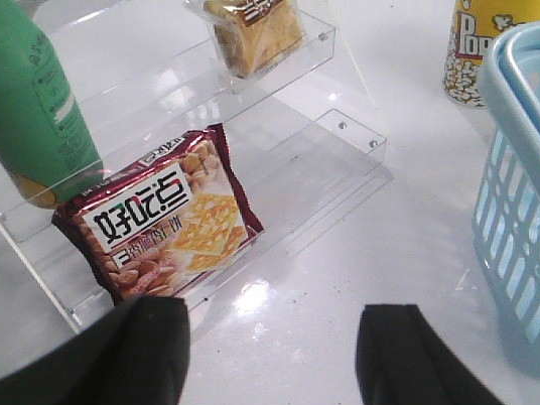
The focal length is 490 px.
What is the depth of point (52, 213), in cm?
38.0
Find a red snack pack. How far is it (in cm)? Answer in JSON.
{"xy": [169, 221], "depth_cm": 38.6}
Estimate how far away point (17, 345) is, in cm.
42.3
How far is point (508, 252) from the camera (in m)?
0.384
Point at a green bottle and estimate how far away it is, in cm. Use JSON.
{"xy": [12, 88], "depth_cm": 30.3}
